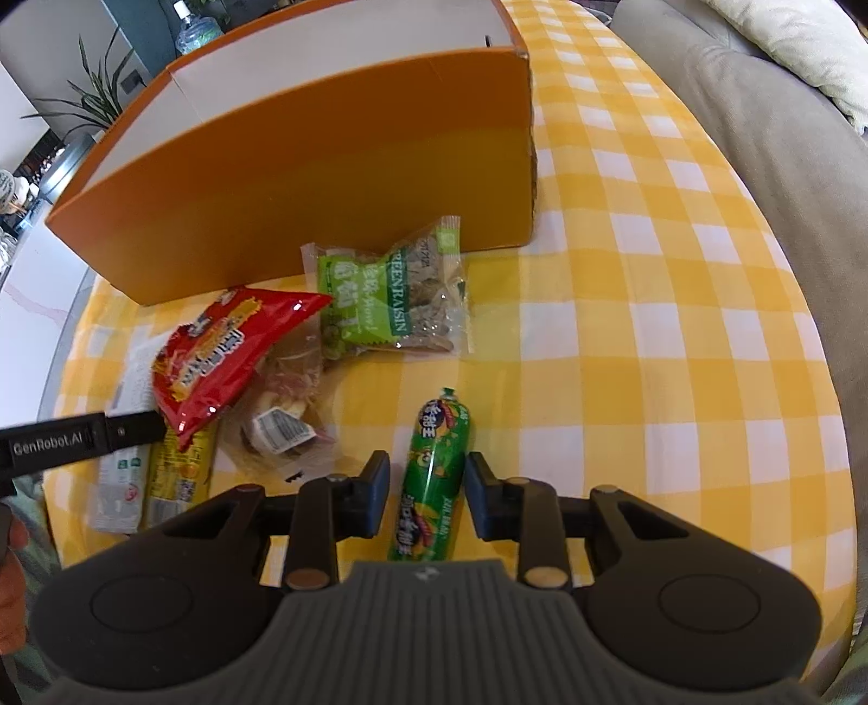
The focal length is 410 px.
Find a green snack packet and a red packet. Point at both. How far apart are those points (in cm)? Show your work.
Green snack packet: pixel (399, 299), depth: about 18.4 cm
Red packet: pixel (209, 358), depth: about 16.2 cm
Gap in the image plane: about 8.8 cm
Depth gap = 18.4 - 16.2 = 2.2 cm
Straight-line distance = sqrt(gap in the image plane^2 + depth gap^2) = sqrt(8.8^2 + 2.2^2) = 9.1 cm
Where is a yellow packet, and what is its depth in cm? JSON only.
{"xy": [179, 475], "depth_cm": 18.0}
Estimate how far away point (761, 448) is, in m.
0.140
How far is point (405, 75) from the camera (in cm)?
12.1
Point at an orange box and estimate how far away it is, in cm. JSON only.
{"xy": [345, 123], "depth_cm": 14.0}
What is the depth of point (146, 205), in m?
0.166
